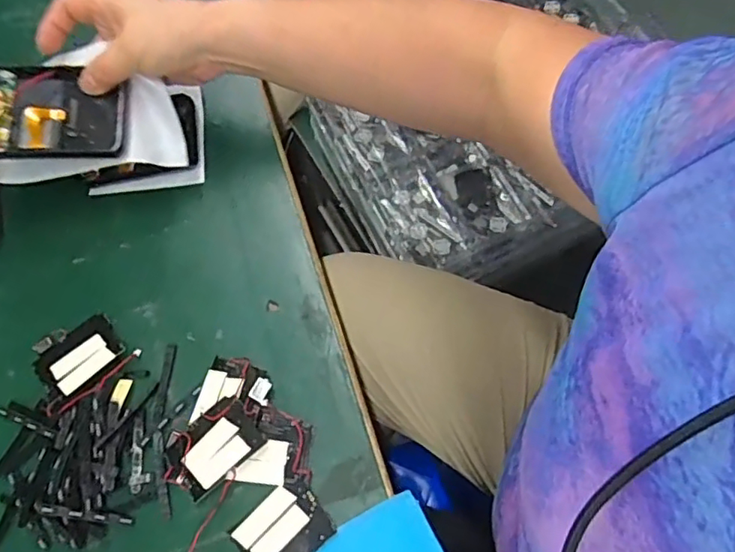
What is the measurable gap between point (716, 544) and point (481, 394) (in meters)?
0.34

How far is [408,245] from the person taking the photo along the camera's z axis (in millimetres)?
705

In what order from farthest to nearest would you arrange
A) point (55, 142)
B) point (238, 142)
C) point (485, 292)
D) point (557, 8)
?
point (557, 8) > point (485, 292) > point (238, 142) > point (55, 142)

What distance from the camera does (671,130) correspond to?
0.24 meters

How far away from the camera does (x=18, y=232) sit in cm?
48.2

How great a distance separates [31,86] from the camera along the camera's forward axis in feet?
1.44

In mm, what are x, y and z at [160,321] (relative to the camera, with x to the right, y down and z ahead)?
(-164, 36, 453)

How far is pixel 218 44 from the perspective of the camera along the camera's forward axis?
418 millimetres

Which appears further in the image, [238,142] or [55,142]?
[238,142]

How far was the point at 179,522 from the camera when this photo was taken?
0.40 m

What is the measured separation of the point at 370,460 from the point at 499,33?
303 mm

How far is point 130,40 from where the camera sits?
0.41 meters

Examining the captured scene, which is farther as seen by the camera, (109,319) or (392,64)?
(109,319)

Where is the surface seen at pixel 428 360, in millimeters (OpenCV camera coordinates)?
(62, 85, 577)

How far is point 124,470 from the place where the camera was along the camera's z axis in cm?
40.9

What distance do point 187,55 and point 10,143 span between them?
0.15m

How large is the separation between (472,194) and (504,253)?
85 millimetres

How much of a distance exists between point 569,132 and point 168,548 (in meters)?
0.37

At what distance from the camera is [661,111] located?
250 mm

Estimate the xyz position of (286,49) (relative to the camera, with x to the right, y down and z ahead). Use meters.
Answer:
(-0.059, -0.164, 0.415)

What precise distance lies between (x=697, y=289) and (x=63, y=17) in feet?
1.51

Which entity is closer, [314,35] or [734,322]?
[734,322]

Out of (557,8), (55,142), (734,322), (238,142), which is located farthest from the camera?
(557,8)
